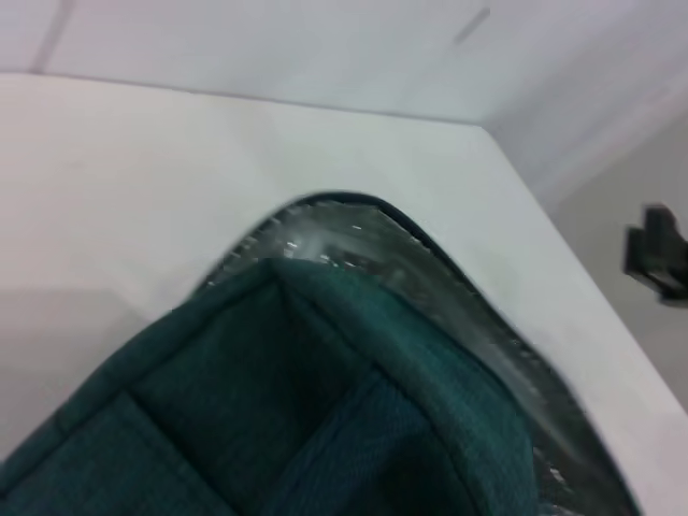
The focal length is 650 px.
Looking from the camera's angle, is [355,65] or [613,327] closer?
[355,65]

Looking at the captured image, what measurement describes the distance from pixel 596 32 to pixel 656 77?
330 millimetres

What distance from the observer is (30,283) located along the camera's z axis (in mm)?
328

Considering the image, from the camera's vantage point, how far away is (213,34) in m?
0.451

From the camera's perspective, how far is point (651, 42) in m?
0.870

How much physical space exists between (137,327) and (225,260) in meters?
0.088

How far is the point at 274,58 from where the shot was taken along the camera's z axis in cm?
50.9

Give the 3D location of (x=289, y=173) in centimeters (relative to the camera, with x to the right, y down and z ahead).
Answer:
(-3.8, -7.1, 53.0)

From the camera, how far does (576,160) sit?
48.92 inches

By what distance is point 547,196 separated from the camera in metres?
1.387

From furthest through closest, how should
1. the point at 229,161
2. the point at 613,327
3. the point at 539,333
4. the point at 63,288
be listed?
the point at 613,327
the point at 539,333
the point at 229,161
the point at 63,288

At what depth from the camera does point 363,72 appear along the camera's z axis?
1.945 feet

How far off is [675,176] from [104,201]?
52.59 inches

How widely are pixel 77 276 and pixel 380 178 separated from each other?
34.1cm

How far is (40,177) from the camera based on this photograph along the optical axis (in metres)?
0.367

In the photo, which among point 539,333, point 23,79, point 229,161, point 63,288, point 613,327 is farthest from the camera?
point 613,327

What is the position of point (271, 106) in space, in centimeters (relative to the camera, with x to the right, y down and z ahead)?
(-5.6, -13.3, 56.6)

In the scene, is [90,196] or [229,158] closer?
[90,196]

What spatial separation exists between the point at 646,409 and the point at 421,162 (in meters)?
0.369

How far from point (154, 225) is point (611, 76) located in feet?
2.450

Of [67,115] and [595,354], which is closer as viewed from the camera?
[67,115]

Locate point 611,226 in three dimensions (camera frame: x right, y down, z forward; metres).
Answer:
(0.622, -0.079, 1.499)

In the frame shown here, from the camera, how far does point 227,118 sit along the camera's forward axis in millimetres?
514
